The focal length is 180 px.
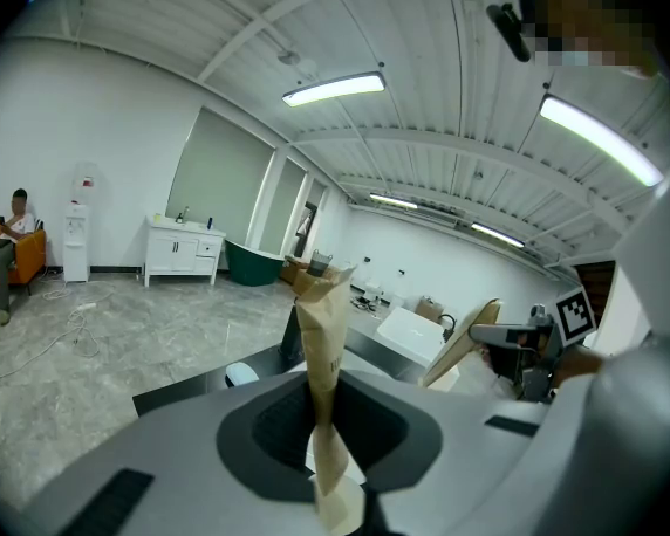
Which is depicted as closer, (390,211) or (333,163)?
(333,163)

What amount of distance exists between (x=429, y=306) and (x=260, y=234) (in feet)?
13.887

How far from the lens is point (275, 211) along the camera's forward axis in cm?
354.9

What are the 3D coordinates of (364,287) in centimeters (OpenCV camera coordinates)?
(86.5, 55.3, 504.9)

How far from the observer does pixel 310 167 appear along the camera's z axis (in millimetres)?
3828

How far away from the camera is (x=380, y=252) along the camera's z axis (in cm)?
519.7

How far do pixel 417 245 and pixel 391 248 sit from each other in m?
0.727

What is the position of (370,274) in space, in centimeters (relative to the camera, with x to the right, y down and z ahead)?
(107.9, 18.9, 529.8)

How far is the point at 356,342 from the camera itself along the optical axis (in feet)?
2.329

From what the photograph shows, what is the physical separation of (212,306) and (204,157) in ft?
7.178

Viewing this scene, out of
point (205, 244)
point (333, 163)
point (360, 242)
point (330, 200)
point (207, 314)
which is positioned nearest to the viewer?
point (207, 314)

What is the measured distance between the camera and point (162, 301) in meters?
1.387

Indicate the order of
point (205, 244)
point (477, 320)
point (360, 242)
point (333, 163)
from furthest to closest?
point (360, 242), point (333, 163), point (205, 244), point (477, 320)

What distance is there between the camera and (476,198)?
283.4 centimetres

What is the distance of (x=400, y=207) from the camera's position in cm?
481.6

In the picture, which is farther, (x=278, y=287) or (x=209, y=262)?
(x=278, y=287)

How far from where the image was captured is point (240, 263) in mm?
2597

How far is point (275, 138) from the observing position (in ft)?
9.345

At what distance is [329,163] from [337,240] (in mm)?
2358

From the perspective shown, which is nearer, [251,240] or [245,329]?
[245,329]

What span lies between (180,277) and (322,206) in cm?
373.3

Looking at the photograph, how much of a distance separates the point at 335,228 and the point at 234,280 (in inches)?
137.87

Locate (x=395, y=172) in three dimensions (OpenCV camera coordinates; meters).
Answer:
(1.228, -1.932, 3.314)
